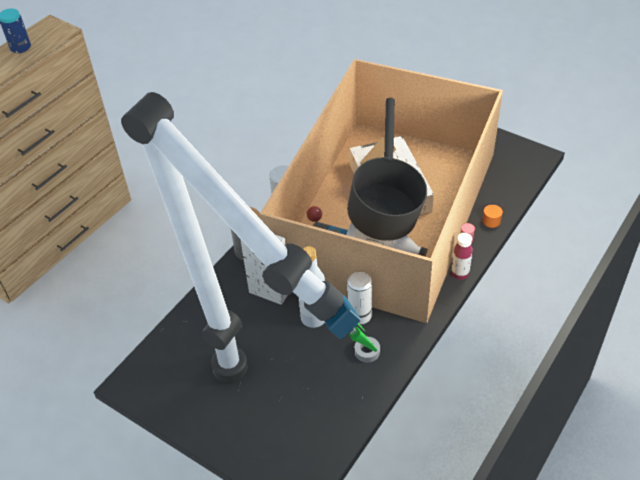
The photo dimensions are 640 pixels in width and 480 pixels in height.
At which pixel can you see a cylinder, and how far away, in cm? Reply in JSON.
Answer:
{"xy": [492, 216], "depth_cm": 211.9}

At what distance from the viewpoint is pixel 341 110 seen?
88.77 inches

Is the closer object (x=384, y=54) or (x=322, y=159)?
(x=322, y=159)

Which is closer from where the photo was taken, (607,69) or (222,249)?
(222,249)

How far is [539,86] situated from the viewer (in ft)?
12.960

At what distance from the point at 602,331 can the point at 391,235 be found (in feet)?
3.150

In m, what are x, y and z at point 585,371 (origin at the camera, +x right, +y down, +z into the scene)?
(0.808, 0.400, 2.602)

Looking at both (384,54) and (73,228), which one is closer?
(73,228)

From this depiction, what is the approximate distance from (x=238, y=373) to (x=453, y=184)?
2.585 ft

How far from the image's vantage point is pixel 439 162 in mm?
2301

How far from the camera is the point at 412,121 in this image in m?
2.334

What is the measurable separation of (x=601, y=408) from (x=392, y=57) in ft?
6.667

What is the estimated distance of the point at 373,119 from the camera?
2384 mm

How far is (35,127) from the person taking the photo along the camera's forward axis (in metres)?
2.939

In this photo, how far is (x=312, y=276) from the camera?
143.3 centimetres

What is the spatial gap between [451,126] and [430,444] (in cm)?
107.7

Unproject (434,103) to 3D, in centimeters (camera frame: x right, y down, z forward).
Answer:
(30.3, -36.1, 226.0)

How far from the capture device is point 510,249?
130.05 inches
